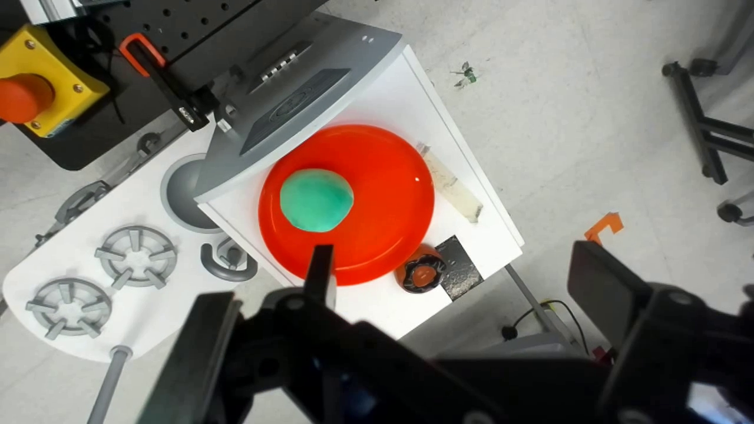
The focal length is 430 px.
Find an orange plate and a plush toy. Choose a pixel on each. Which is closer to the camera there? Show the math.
Orange plate: pixel (392, 196), depth ≈ 46.4 cm
Plush toy: pixel (316, 201), depth ≈ 39.0 cm
Comparison: 39.0 < 46.4
Answer: plush toy
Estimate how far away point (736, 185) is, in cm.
169.5
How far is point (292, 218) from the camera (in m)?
0.398
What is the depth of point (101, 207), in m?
0.773
